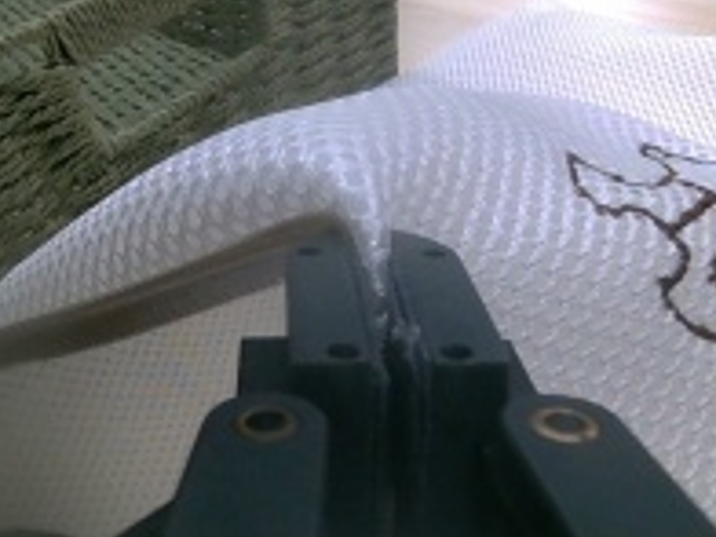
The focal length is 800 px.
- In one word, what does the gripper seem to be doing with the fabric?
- Grasping
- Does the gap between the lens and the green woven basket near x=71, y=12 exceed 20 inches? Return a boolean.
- false
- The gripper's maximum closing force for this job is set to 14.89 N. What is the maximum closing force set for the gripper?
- 14.89 N
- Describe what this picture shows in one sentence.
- A dark two-fingered gripper pinches a fold of white textured mesh fabric with a dark line drawing on it, next to a green woven basket.
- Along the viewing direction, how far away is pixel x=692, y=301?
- 7.5 inches
